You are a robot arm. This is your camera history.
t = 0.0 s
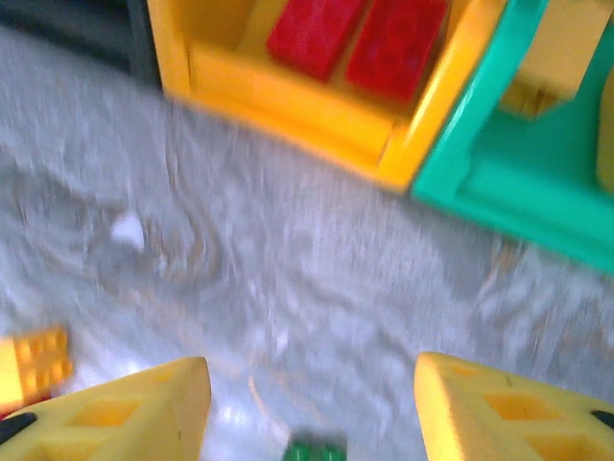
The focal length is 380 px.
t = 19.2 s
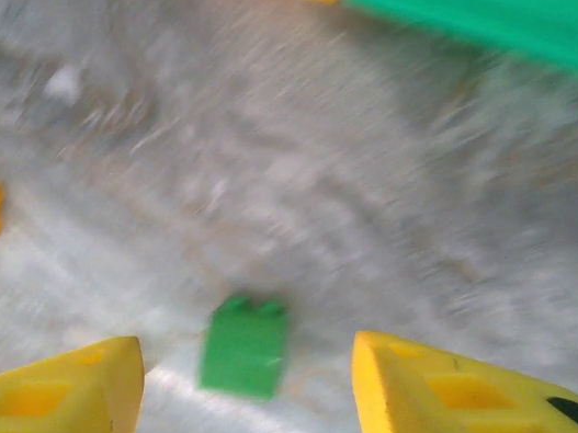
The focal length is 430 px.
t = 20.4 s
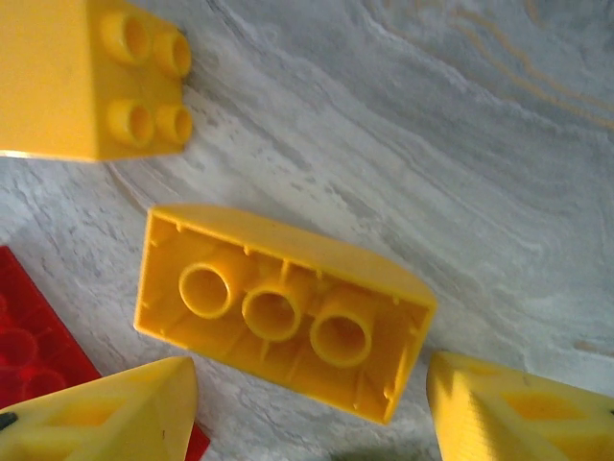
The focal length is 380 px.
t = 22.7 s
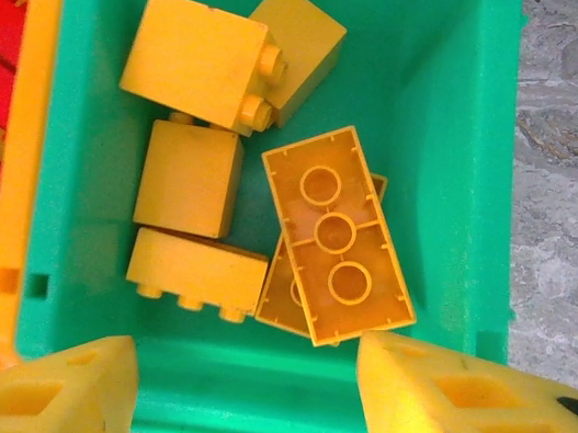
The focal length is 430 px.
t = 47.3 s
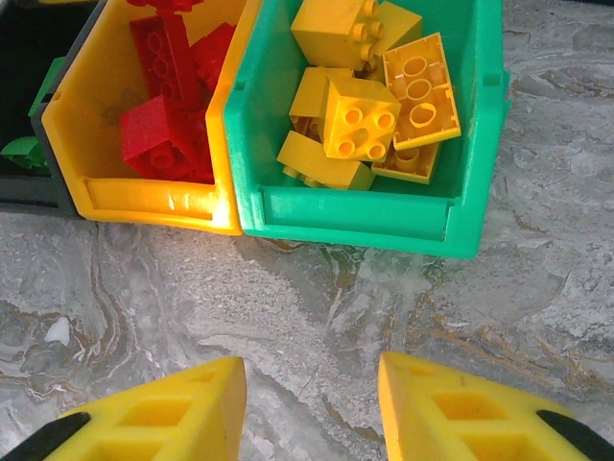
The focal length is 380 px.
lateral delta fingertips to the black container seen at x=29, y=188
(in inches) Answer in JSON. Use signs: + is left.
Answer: {"left_in": 7.7}
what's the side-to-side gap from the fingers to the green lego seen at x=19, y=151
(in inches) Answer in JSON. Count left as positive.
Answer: {"left_in": 8.9}
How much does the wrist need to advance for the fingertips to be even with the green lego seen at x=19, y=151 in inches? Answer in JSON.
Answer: {"value_in": 8.7}
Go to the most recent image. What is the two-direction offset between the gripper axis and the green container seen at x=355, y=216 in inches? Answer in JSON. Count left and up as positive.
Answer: {"left_in": -0.9, "up_in": 0.0}
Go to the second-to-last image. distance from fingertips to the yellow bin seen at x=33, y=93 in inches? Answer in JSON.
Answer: {"value_in": 3.5}
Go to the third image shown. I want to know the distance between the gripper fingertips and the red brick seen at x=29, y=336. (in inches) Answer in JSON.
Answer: {"value_in": 3.6}
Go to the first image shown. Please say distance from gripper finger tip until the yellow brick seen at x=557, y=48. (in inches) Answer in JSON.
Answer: {"value_in": 6.1}
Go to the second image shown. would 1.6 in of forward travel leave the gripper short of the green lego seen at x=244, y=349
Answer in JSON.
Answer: {"value": true}
